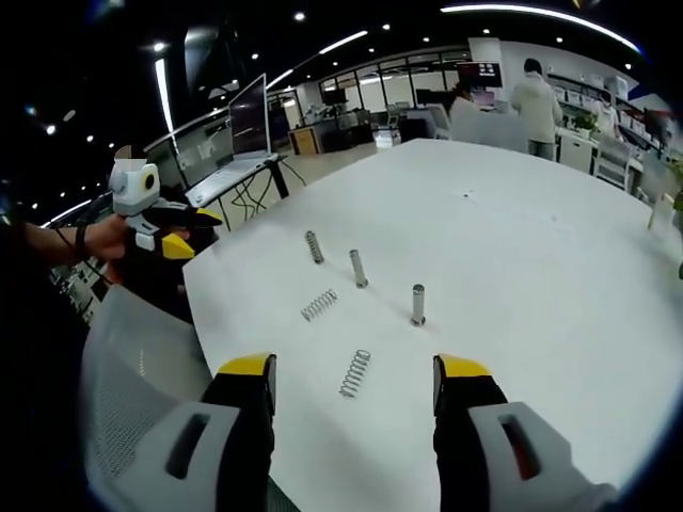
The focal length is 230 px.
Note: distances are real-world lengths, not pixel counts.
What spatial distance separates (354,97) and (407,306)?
20.570 ft

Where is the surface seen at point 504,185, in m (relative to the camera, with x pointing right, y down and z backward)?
(0.410, -0.203, -0.477)

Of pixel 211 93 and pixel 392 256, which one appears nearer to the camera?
pixel 392 256

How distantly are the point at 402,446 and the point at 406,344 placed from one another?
11.4cm

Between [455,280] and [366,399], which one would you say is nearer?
[366,399]

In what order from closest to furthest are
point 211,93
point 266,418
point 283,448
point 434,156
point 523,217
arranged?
1. point 266,418
2. point 283,448
3. point 523,217
4. point 434,156
5. point 211,93

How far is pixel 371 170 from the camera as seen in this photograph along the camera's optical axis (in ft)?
2.38

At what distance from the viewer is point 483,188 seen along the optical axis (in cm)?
48.0

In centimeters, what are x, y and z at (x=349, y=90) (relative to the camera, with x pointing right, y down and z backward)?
(-2.7, -450.8, -471.8)

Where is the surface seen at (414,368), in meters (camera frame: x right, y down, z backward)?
(0.066, 0.111, -0.208)

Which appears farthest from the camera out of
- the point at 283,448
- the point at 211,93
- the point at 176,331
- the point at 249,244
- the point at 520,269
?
the point at 211,93

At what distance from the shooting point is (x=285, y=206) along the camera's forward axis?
63.2cm

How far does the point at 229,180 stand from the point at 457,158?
2.438ft

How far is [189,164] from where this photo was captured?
14.106 feet

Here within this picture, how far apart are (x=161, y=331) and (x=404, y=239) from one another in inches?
17.62

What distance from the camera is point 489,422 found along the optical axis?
0.04 meters

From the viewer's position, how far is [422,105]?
4103mm

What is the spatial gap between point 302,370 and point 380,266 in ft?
0.62

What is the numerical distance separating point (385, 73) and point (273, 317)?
6405 millimetres

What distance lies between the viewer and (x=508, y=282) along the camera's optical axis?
0.843 ft

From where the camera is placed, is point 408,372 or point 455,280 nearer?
point 408,372

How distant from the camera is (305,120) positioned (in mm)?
4655

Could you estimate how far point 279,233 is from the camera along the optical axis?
0.51m
